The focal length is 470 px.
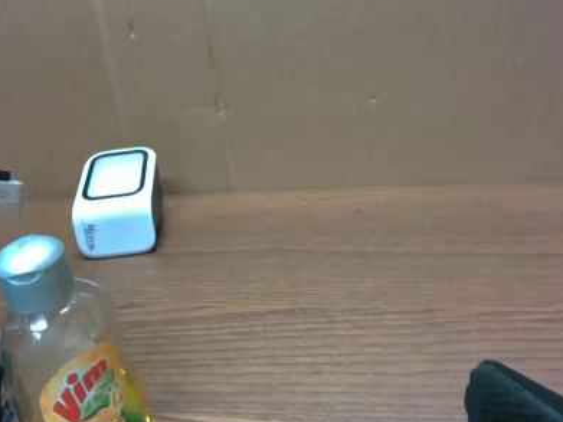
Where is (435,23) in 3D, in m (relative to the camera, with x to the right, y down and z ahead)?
(0.170, -0.208, 0.532)

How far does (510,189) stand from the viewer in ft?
1.919

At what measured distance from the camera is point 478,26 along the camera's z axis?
52.8 centimetres

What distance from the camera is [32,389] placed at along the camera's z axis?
0.210m

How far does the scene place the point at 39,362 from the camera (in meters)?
0.207

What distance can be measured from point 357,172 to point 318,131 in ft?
0.243

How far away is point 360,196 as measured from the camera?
601mm

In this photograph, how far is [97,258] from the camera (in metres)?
0.515

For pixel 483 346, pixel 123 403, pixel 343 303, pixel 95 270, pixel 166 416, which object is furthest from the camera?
pixel 95 270

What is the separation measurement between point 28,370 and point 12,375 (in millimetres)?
11

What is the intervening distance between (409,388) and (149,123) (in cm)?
47.2

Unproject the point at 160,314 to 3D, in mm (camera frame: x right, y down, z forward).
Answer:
(-110, 94, 416)

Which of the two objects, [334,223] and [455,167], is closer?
[334,223]

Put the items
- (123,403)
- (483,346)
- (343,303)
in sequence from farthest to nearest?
(343,303) > (483,346) > (123,403)

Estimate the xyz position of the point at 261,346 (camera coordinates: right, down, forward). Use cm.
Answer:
(-1.7, 10.7, 37.0)

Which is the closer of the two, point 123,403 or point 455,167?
point 123,403

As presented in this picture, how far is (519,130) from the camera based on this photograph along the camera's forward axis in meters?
0.571

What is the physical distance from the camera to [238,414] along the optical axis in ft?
1.024

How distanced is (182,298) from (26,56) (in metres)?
0.426

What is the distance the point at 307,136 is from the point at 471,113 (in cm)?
19.6

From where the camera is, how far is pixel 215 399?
32.5 centimetres

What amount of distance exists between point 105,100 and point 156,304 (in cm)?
33.0
